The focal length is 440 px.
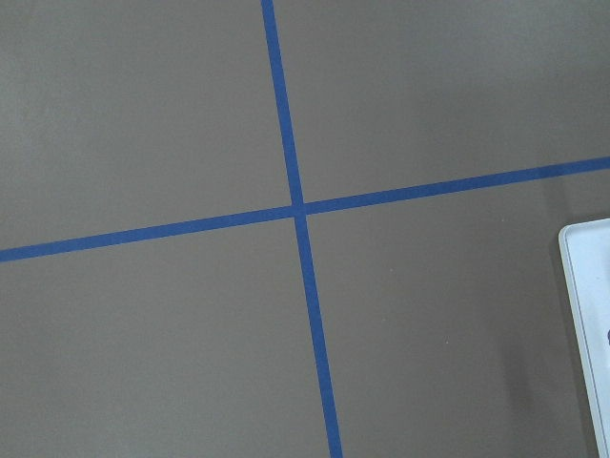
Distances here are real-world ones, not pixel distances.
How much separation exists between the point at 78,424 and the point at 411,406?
0.274 m

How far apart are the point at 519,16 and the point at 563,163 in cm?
13.4

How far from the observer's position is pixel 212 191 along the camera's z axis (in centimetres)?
37.6

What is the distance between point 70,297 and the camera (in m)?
0.371

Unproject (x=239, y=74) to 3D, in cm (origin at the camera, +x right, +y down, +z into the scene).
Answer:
(-5.7, -13.5, 38.2)

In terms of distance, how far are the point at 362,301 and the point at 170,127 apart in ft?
0.721

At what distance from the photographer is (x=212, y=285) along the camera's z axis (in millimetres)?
371

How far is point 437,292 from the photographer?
370 mm

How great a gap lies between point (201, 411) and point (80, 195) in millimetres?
208

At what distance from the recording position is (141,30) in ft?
1.261

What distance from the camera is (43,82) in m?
0.382

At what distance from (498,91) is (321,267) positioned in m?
0.215

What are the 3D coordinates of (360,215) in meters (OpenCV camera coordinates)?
(0.047, -0.014, 0.374)

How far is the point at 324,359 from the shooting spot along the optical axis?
367 millimetres

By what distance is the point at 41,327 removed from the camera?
369 mm

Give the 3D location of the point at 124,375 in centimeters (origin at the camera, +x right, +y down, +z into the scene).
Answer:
(-15.0, 11.9, 36.7)

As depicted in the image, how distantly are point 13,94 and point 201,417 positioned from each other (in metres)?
0.318

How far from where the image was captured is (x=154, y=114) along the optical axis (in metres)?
0.380
